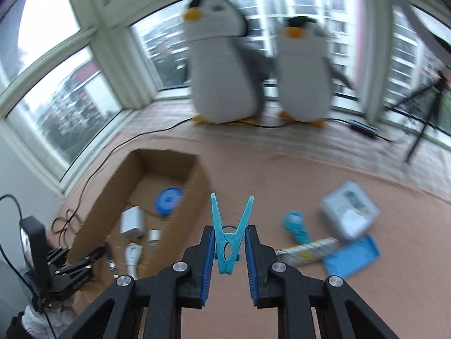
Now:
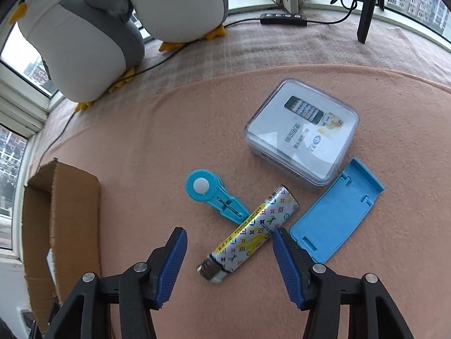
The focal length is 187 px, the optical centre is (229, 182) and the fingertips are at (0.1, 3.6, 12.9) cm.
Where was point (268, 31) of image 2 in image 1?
[350, 136]
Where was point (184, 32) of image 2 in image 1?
[300, 112]
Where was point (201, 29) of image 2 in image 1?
[311, 115]
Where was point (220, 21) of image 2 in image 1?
[324, 114]
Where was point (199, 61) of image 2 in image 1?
[303, 140]
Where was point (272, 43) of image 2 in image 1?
[350, 147]
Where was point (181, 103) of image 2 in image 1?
[287, 166]
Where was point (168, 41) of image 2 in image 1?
[287, 113]
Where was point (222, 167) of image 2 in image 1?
[303, 213]
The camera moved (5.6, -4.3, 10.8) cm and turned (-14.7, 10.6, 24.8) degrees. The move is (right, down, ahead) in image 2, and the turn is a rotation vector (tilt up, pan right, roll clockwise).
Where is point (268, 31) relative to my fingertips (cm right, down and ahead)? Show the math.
Same point in image 1: (350, 136)
Lens distortion: too large to triangulate
Depth by eye: about 18.9 cm
Right of the camera: about 5.4 cm
Down from the camera: about -20.5 cm
From the fingertips = (right, down, depth) - fingertips = (5.4, -20.5, 18.9) - (0.1, 3.6, 12.9) = (5.3, -24.1, 6.0) cm
Between the fingers? no
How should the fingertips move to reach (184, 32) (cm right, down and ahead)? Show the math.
Same point in image 1: (300, 112)
Lens distortion: too large to triangulate
Depth by eye: about 18.6 cm
Right of the camera: about -6.0 cm
Down from the camera: about -20.3 cm
From the fingertips = (right, down, depth) - fingertips = (-6.0, -20.3, 18.6) - (0.1, 3.6, 12.9) = (-6.1, -23.9, 5.7) cm
Between the fingers? no
